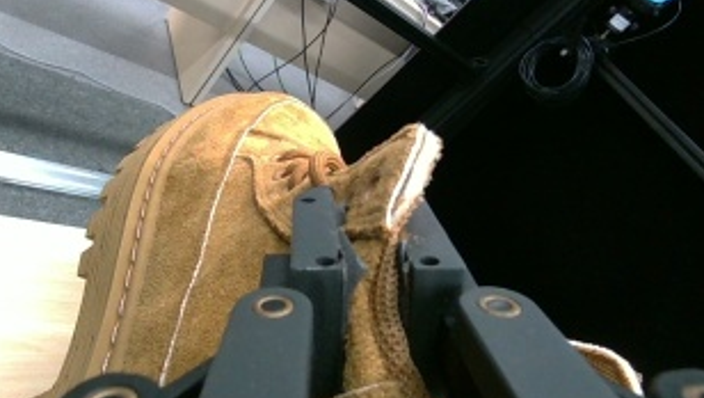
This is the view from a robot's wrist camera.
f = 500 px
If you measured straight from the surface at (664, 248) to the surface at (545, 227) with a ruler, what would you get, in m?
0.248 m
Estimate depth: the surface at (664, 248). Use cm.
112.1 cm
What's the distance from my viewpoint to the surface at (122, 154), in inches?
54.3 in
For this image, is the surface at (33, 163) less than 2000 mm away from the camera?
yes
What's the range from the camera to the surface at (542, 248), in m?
1.271 m
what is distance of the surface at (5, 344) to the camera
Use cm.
33.1 cm
